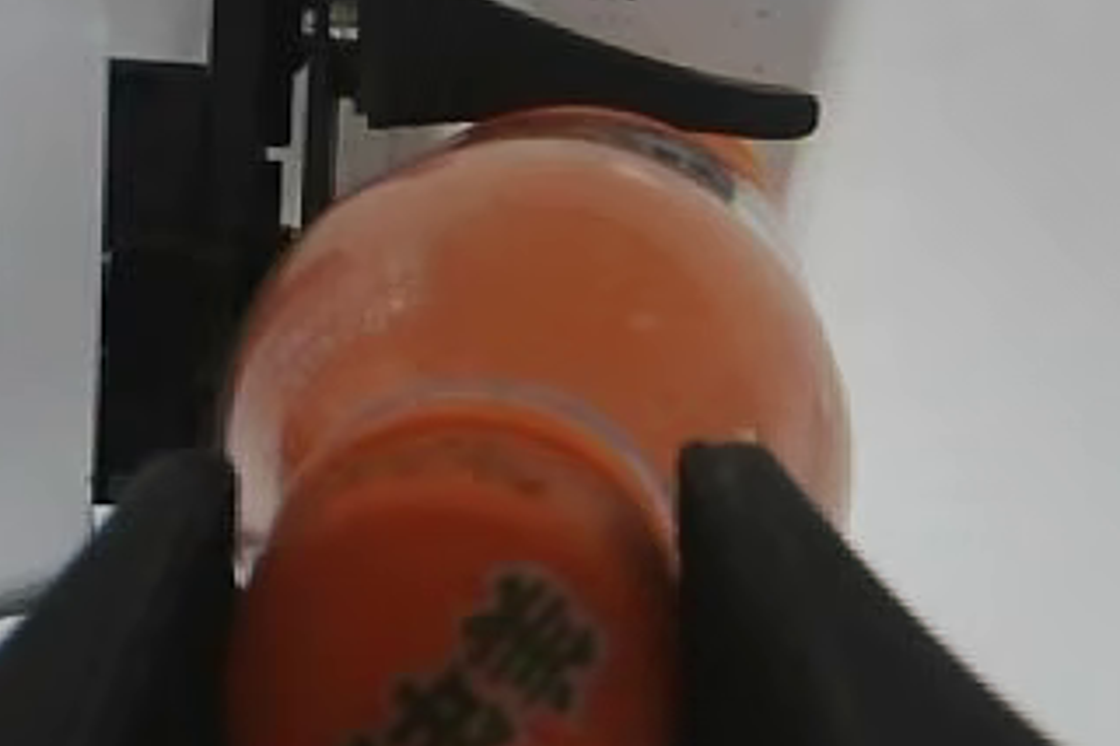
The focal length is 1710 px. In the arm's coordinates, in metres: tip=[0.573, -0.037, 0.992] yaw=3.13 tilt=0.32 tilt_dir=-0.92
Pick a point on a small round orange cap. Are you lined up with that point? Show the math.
Small round orange cap: at (456, 712)
Going straight down, the gripper lands at: (464, 574)
Gap right in the picture ≈ 0.003 m
Gap up in the picture ≈ -0.002 m
Picture right, in the arm's axes = (cos(yaw), sin(yaw)) = (cos(3.13), sin(3.13)) = (-1.000, 0.012)
Picture up, in the arm's axes = (-sin(yaw), cos(yaw)) = (-0.012, -1.000)
Move = gap right × picture right + gap up × picture up = 0.003 × (-1.000, 0.012) + (-0.002) × (-0.012, -1.000) = (-0.003, 0.002) m
Target = tip + move = (0.573, -0.037) + (-0.003, 0.002) = (0.570, -0.035) m
Distance to move = √((-0.003)² + 0.002²) = 0.004 m
Lined up (within 0.02 m)? 0.004 < 0.02, so yes
